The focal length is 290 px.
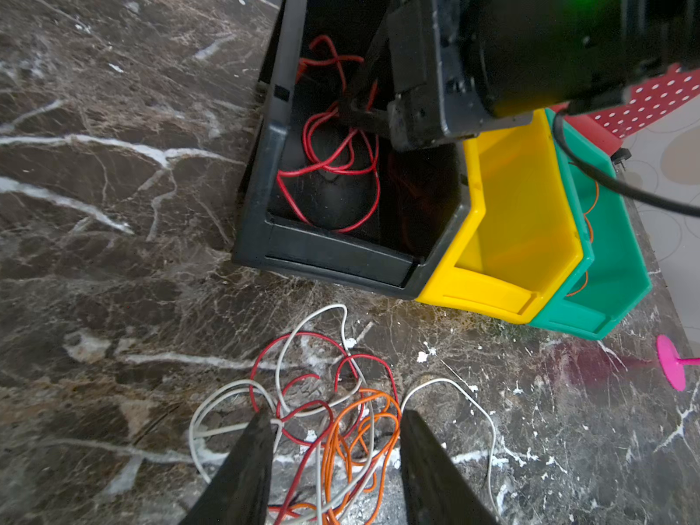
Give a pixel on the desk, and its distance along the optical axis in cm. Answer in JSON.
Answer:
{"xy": [55, 272], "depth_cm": 12.9}

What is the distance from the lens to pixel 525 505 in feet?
0.779

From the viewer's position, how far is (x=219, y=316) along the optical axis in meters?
0.160

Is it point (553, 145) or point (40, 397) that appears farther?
point (553, 145)

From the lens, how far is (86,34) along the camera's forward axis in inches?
6.45

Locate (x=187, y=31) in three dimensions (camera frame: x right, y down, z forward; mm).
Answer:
(-113, -150, 198)

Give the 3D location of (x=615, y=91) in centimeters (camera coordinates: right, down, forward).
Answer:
(8.8, -5.3, 10.2)

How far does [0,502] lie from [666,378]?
0.671m

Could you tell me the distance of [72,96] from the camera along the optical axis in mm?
151

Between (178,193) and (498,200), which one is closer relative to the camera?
(178,193)

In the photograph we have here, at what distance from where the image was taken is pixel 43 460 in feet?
0.366

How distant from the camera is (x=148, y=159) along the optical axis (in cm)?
16.3

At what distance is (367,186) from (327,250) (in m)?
0.098

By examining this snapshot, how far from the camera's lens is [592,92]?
104 millimetres

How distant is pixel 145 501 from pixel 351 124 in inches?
8.55

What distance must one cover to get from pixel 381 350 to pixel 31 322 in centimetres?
18.5

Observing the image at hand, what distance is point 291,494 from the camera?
0.505 ft

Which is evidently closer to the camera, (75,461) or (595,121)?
(75,461)
